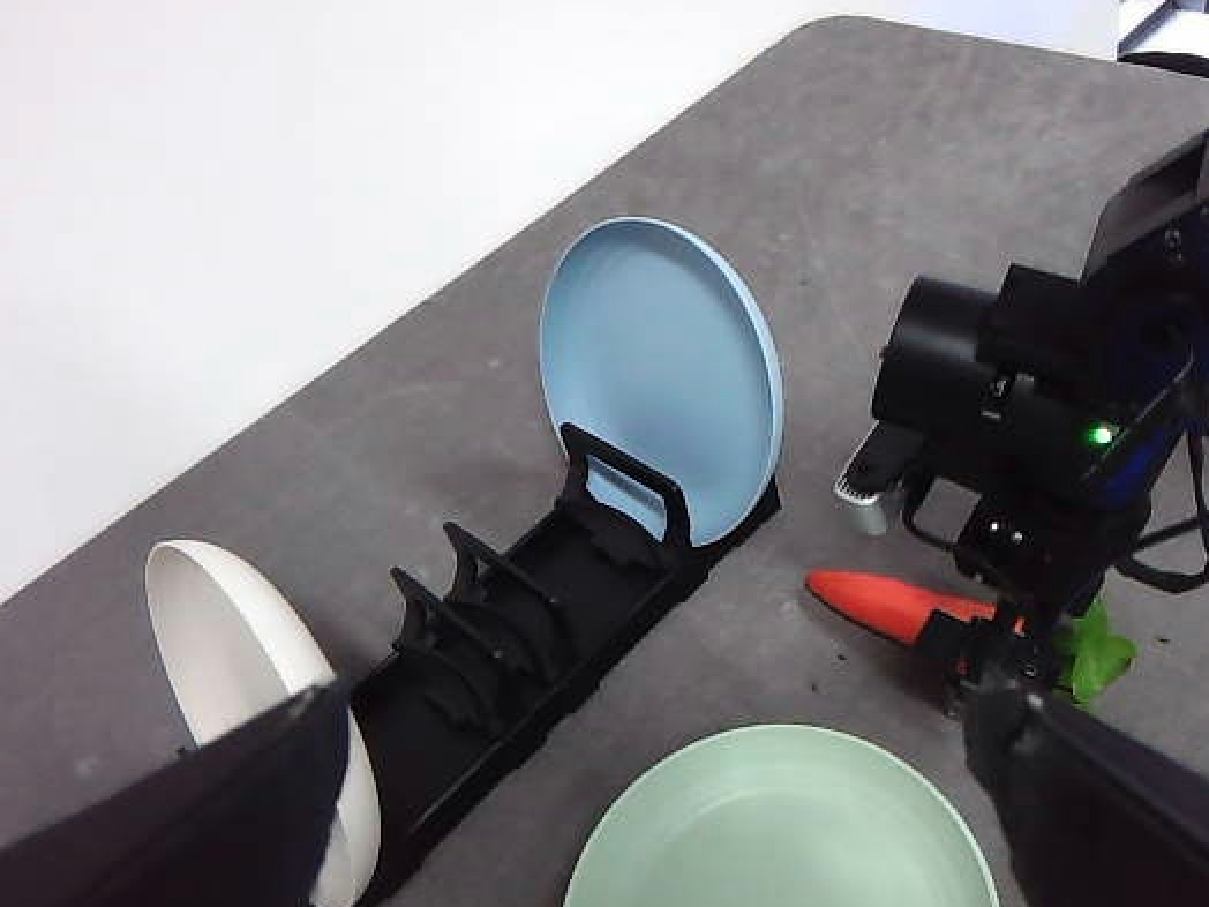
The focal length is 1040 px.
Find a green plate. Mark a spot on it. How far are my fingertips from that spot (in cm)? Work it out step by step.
Where the fingertips would meet: pixel (662, 704), depth ≈ 13.3 cm
Green plate: pixel (781, 885), depth ≈ 50.2 cm
Ahead = object depth − fingertip depth = 50.2 − 13.3 = 36.9 cm
Right of the fingertips ≈ 5.6 cm
Down from the fingertips ≈ 16.1 cm
Straight-line distance = √(ahead² + right² + down²) = √(36.9² + 5.6² + 16.1²) = 40.6 cm
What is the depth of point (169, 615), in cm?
52.9
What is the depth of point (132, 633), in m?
0.721
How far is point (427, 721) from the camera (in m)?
0.611
